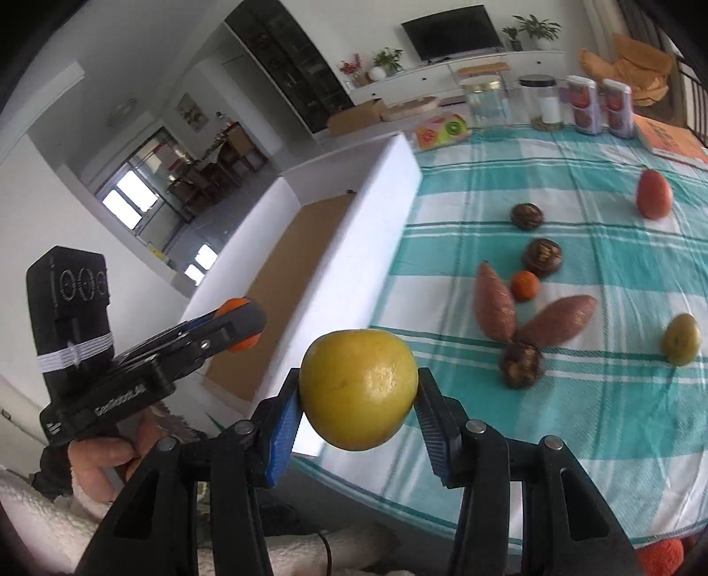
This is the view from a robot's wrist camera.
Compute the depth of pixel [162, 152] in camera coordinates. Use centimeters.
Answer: 359.2 centimeters
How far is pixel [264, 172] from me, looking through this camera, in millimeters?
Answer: 3307 millimeters
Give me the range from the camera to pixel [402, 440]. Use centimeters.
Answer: 23.2 centimeters
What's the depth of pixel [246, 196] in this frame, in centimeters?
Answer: 307.6 centimeters
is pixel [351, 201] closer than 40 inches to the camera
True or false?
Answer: true
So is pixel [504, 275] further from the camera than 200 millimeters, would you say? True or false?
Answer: true
